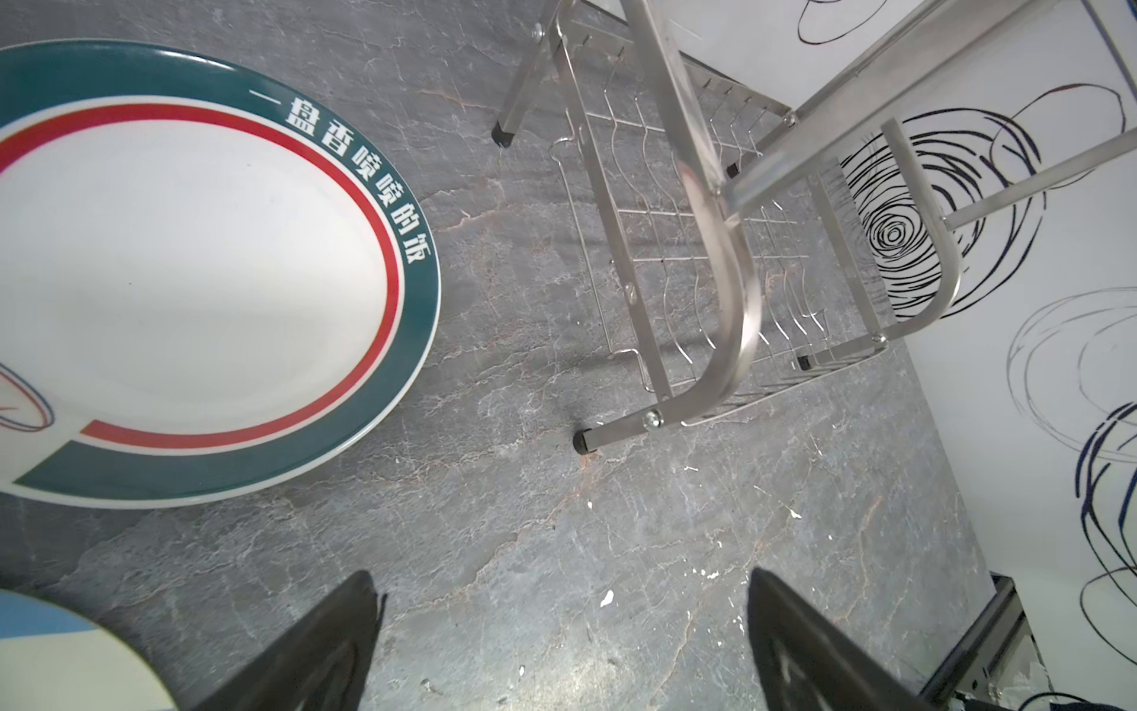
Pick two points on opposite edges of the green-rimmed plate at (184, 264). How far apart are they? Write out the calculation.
Real span ≈ 20.0 cm
Edge pixels: (220, 60), (220, 499)
Span in the image = 499 − 60 = 439 px
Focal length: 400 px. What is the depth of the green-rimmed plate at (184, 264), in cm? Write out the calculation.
Distance from the camera = focal length × real span ÷ span in the image = 400 × 20.0 ÷ 439 = 18.2 cm
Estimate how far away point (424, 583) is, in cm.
20.4
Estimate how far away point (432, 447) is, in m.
0.224
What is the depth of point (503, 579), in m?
0.224
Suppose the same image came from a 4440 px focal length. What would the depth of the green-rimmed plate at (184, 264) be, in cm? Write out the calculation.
Distance from the camera = focal length × real span ÷ span in the image = 4440 × 20.0 ÷ 439 = 202.3 cm
